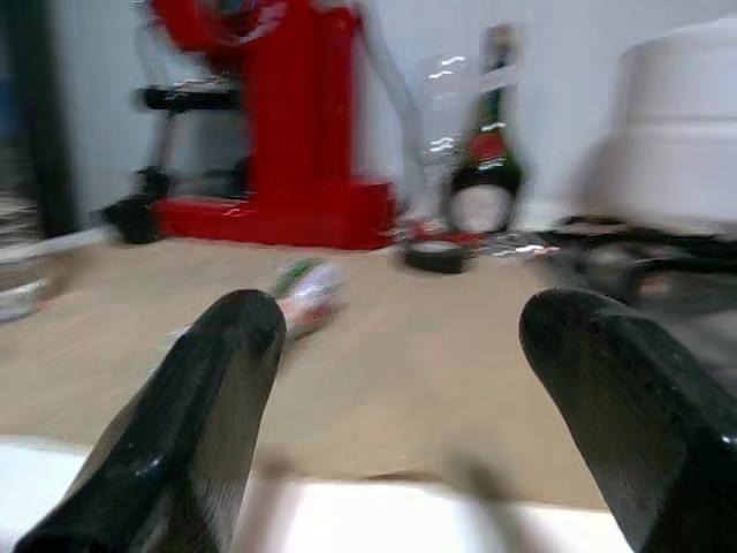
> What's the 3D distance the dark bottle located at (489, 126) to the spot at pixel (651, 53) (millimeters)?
167
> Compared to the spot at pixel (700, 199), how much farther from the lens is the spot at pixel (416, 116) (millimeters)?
169
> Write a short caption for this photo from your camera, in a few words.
Black gripper facing a cluttered brown work surface
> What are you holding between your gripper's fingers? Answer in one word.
Nothing
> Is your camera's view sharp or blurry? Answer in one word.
Blurry
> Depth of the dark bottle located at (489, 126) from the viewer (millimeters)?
543
